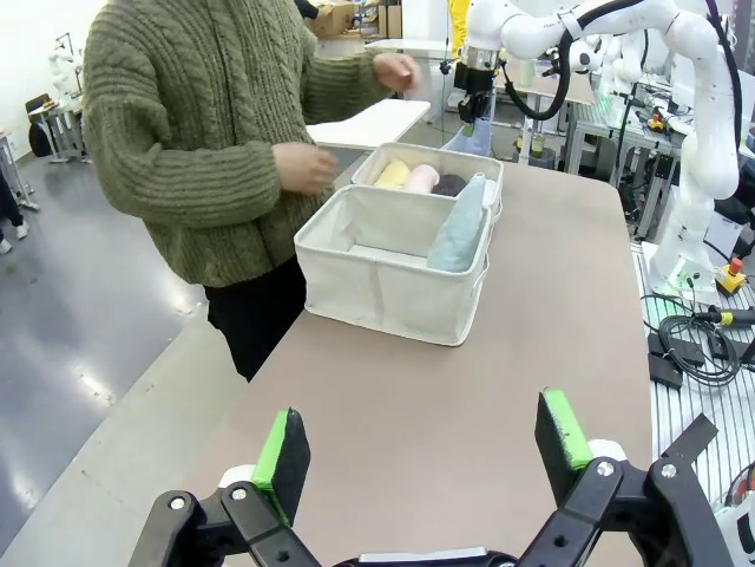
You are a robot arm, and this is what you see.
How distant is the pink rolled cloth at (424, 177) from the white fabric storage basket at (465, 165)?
~9.9 cm
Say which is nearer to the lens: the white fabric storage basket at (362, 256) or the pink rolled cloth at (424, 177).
The white fabric storage basket
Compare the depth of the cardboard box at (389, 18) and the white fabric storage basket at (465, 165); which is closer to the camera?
The white fabric storage basket
